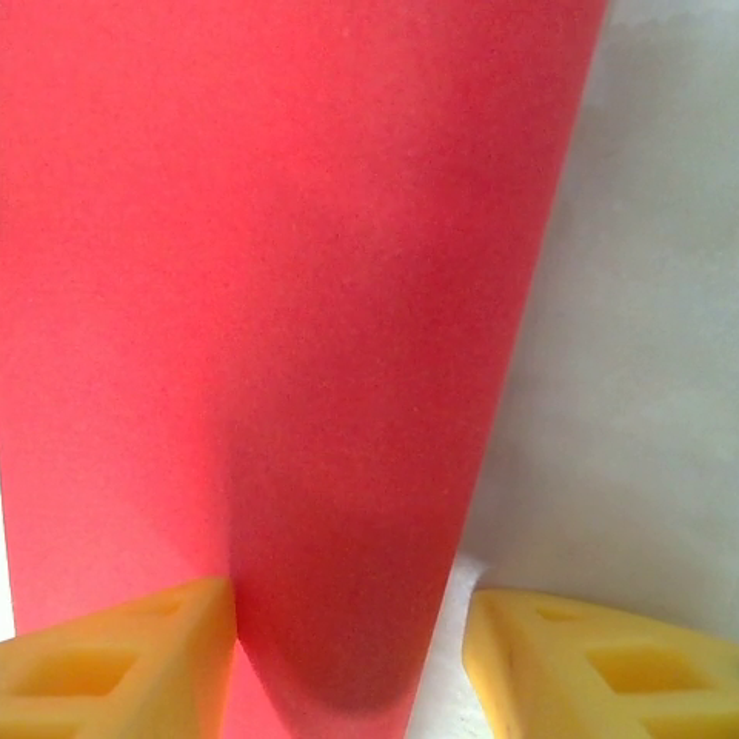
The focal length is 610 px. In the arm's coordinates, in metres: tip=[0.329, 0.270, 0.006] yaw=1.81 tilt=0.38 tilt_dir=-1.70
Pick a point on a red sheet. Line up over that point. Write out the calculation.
Red sheet: at (260, 216)
Spot straight below the gripper: (363, 604)
Error right in the picture ≈ -0.012 m
Error up in the picture ≈ 0.059 m
Picture right, in the arm's axes = (cos(yaw), sin(yaw)) = (cos(1.81), sin(1.81)) = (-0.237, 0.972)
Picture up, in the arm's axes = (-sin(yaw), cos(yaw)) = (-0.972, -0.237)
Move = error right × picture right + error up × picture up = -0.012 × (-0.237, 0.972) + 0.059 × (-0.972, -0.237) = (-0.055, -0.026) m
Target = tip + move = (0.329, 0.270) + (-0.055, -0.026) = (0.274, 0.244) m
Length of the move = √((-0.055)² + (-0.026)²) = 0.061 m
Lined up before the move (within 0.02 m)? 0.061 ≥ 0.02, so no
